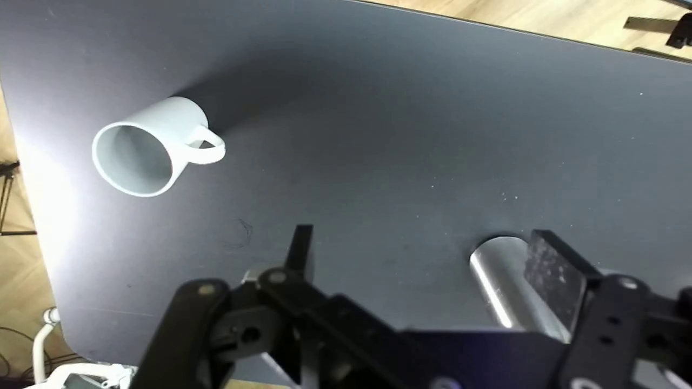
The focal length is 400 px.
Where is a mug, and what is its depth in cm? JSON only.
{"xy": [145, 147], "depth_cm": 47.8}
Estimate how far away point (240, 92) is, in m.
0.499
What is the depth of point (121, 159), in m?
0.445
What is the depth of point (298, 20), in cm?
45.7
